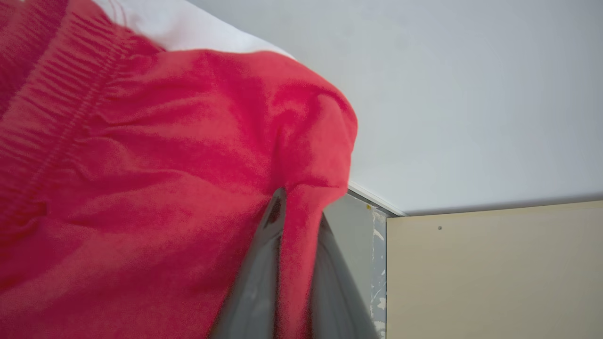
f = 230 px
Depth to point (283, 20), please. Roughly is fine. 30cm.
